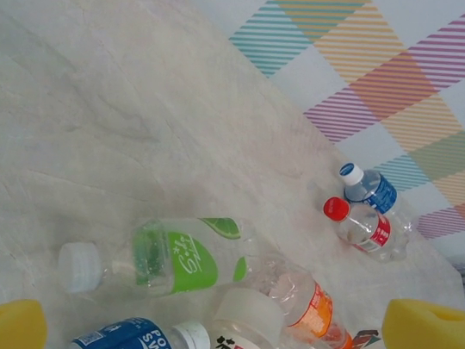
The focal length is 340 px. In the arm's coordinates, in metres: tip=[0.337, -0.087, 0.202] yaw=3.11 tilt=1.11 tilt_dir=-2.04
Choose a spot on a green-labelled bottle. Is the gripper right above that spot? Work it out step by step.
Green-labelled bottle: at (173, 258)
Where the gripper would land: (28, 347)
Error right in the image: about 0.066 m
Error up in the image: about 0.057 m
Image right, in the arm's axes = (cos(yaw), sin(yaw)) = (cos(3.11), sin(3.11)) = (-1.000, 0.032)
Image up, in the arm's axes = (-sin(yaw), cos(yaw)) = (-0.032, -1.000)
Move = error right * image right + error up * image up = 0.066 * (-1.000, 0.032) + 0.057 * (-0.032, -1.000) = (-0.068, -0.055) m
Goal = tip + move = (0.337, -0.087) + (-0.068, -0.055) = (0.269, -0.142) m
Distance to move = sqrt((-0.068)^2 + (-0.055)^2) = 0.087 m
Lined up (within 0.02 m)? 0.087 >= 0.02, so no
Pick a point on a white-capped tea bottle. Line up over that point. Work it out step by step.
White-capped tea bottle: at (233, 344)
Where the gripper would land: (28, 347)
Error right in the image: about 0.130 m
Error up in the image: about 0.004 m
Image right, in the arm's axes = (cos(yaw), sin(yaw)) = (cos(3.11), sin(3.11)) = (-1.000, 0.032)
Image up, in the arm's axes = (-sin(yaw), cos(yaw)) = (-0.032, -1.000)
Move = error right * image right + error up * image up = 0.130 * (-1.000, 0.032) + 0.004 * (-0.032, -1.000) = (-0.130, 0.000) m
Goal = tip + move = (0.337, -0.087) + (-0.130, 0.000) = (0.207, -0.087) m
Distance to move = sqrt((-0.130)^2 + 0.000^2) = 0.130 m
Lined up before the move (within 0.02 m)? 0.130 >= 0.02, so no
